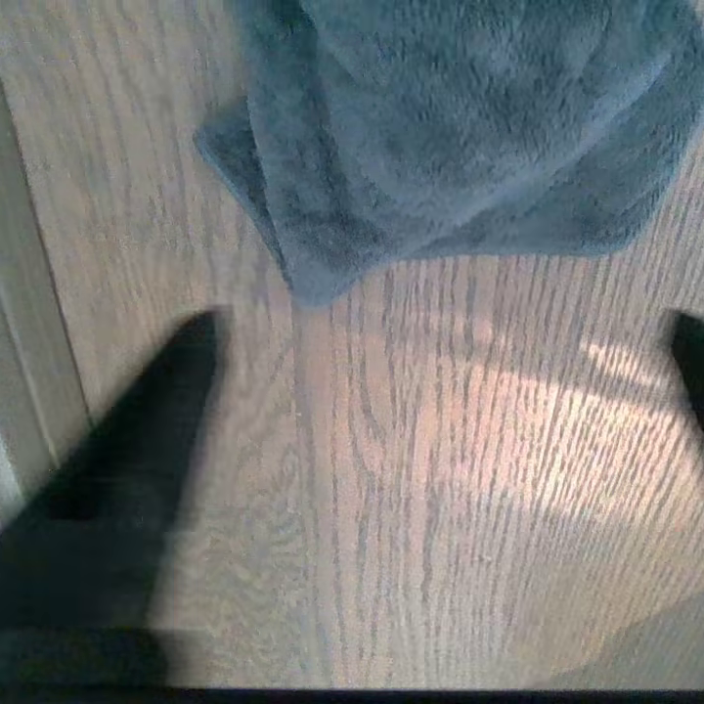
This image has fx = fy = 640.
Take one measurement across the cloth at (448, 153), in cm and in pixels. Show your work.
Physical span ≈ 18.0 cm
Edges: (202, 153), (684, 153)
Span in the image = 684 - 202 = 482 px
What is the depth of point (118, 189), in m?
0.261
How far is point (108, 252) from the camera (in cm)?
27.8
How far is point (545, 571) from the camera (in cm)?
36.3
